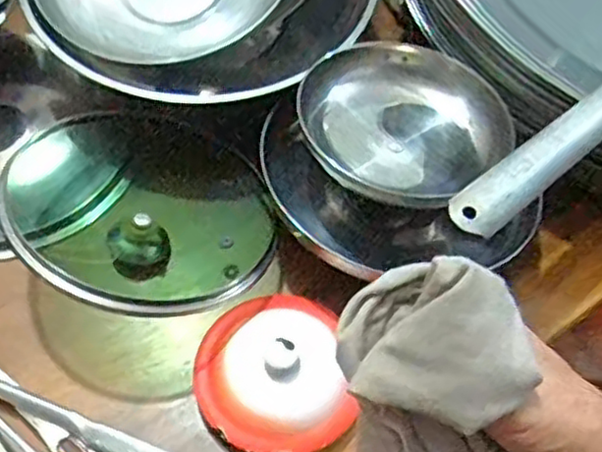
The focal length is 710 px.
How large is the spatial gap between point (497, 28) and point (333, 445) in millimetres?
285

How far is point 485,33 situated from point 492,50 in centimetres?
1.2

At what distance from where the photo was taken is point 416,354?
0.926 feet

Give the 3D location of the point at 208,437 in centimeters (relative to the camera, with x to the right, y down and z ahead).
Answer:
(-5.6, 12.8, 42.2)

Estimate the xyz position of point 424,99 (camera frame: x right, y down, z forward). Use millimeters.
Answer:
(84, -84, 491)

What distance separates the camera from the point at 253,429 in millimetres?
412

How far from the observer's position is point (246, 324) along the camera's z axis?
0.44 metres

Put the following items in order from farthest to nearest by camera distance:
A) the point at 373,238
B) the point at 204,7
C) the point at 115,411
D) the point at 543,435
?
the point at 204,7, the point at 373,238, the point at 115,411, the point at 543,435

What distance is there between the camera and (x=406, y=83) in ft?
1.63

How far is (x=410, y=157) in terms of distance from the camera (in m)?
0.49

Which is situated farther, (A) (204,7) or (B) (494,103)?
(A) (204,7)

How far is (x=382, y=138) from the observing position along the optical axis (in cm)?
49.1

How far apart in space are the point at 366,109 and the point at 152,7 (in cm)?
18.7

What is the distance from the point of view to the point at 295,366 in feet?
1.37

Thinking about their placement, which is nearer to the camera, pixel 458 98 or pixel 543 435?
pixel 543 435

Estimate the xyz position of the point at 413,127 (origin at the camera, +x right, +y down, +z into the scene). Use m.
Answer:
(0.079, -0.068, 0.507)

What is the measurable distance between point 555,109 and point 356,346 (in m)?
0.25

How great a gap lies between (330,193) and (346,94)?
0.218ft

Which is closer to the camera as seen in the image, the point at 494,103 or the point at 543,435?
the point at 543,435

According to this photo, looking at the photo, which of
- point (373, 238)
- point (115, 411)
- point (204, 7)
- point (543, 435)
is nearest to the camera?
point (543, 435)

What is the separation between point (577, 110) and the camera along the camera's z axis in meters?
0.43

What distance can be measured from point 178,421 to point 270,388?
0.06 m

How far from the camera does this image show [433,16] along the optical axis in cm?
52.4
